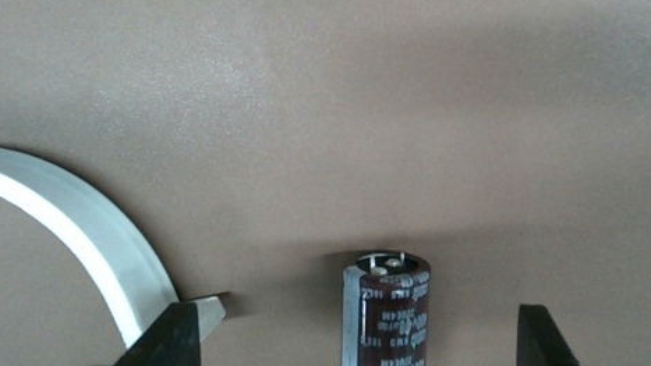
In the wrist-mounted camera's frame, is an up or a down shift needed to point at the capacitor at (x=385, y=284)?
up
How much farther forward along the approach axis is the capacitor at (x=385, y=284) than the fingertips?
~0.8 centimetres
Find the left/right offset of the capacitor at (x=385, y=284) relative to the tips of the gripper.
right 0.8 centimetres
